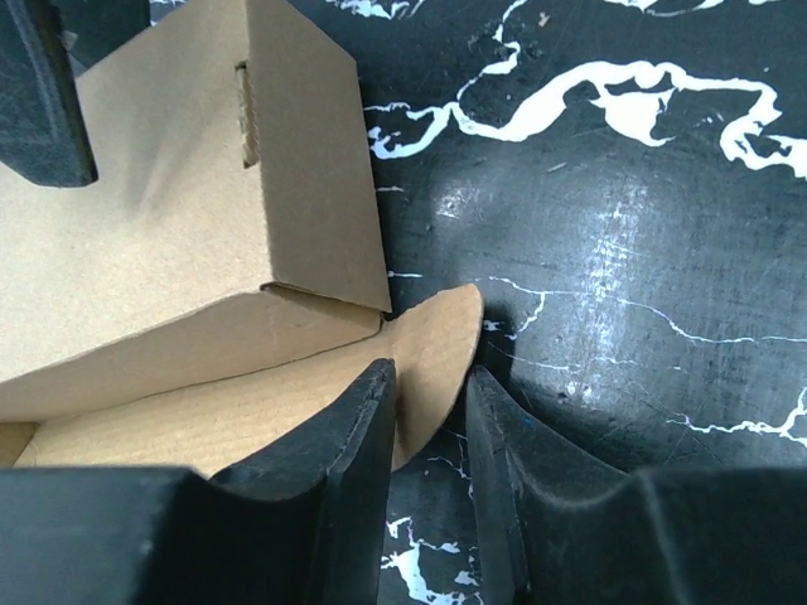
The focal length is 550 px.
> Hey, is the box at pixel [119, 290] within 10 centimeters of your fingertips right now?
yes
